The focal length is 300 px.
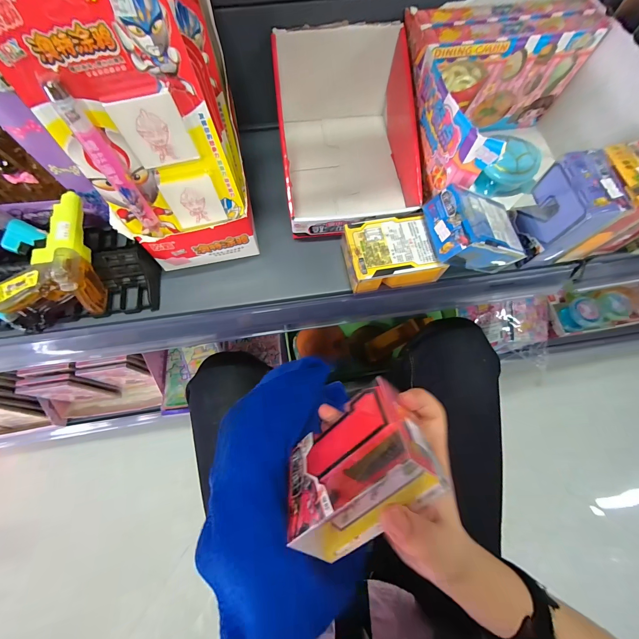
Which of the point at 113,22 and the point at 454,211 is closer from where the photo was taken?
the point at 113,22

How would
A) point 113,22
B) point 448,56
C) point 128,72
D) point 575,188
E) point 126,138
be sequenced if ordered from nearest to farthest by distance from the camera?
point 113,22
point 128,72
point 126,138
point 575,188
point 448,56

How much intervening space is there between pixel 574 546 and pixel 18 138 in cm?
272.9

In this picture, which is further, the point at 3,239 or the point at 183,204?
the point at 3,239

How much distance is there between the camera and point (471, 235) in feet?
0.931

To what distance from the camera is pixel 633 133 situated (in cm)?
33.1

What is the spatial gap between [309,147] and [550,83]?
1.051 feet

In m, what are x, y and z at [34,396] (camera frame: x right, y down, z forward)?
(-0.621, 0.168, 0.643)

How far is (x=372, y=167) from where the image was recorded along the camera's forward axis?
1.369 feet

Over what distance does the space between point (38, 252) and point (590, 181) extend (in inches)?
21.56

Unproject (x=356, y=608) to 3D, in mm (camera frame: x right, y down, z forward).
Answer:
(42, 331, 337)

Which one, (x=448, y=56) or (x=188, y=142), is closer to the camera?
(x=188, y=142)

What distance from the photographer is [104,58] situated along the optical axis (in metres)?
0.191

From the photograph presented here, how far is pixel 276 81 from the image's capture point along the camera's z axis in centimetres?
34.3

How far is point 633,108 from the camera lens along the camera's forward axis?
1.068 feet

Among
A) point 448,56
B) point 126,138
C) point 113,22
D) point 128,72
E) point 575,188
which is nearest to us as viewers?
point 113,22

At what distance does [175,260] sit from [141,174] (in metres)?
0.102

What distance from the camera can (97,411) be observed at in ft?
2.475

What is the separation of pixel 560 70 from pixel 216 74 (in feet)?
1.347

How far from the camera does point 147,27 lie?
0.601 ft

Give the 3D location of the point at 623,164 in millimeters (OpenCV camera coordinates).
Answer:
(289, -148, 280)

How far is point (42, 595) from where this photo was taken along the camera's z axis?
104.4 centimetres

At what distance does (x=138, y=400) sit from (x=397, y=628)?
0.713 m
